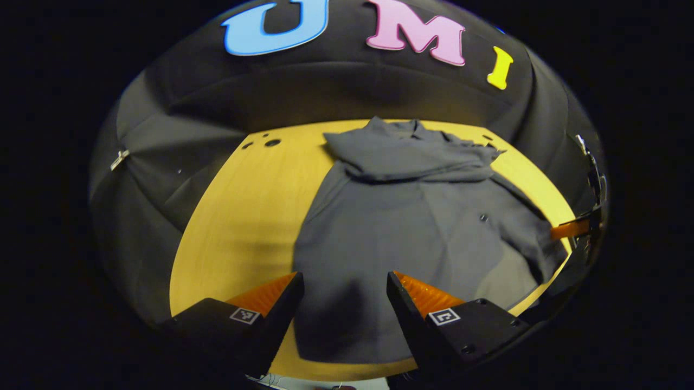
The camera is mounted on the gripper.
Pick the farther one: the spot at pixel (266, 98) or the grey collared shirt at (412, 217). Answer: the spot at pixel (266, 98)
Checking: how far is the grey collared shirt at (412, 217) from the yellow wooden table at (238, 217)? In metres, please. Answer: approx. 0.292m
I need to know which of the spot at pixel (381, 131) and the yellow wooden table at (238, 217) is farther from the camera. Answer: the spot at pixel (381, 131)
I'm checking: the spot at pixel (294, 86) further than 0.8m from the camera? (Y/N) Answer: N
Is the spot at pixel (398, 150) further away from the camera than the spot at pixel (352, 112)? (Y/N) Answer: N
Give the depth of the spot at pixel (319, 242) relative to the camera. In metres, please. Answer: approx. 0.228m
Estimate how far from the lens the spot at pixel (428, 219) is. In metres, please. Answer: approx. 0.237m
